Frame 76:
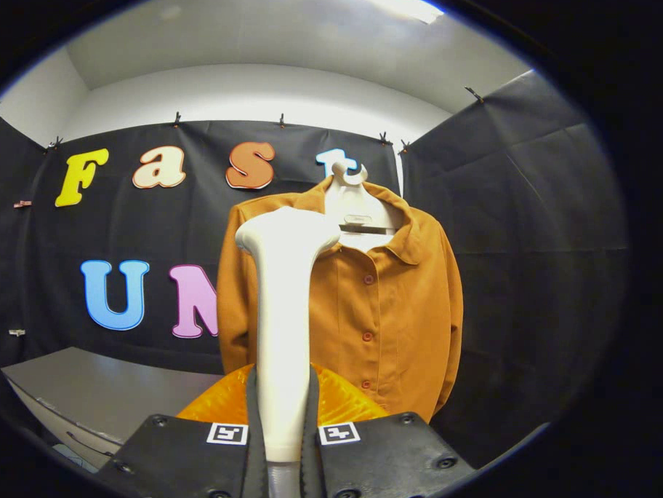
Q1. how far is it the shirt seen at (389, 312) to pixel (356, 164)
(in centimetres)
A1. 98.9 centimeters.

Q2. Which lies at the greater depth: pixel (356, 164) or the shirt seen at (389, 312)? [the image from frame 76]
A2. Pixel (356, 164).

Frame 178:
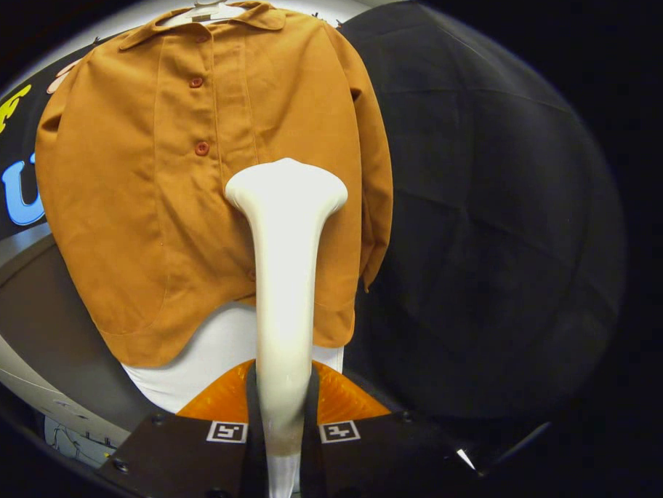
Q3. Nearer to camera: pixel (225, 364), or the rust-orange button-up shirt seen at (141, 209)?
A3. The rust-orange button-up shirt seen at (141, 209).

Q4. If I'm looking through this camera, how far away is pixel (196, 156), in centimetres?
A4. 20.2 centimeters.

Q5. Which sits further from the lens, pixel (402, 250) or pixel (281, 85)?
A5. Pixel (402, 250).

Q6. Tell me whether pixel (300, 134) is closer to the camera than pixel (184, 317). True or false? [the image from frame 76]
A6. False.

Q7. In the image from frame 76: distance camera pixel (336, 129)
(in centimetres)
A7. 116.3 centimeters.

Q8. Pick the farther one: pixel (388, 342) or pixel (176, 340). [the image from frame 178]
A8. Pixel (388, 342).

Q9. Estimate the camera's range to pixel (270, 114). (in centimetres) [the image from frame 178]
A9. 22.2 centimeters.

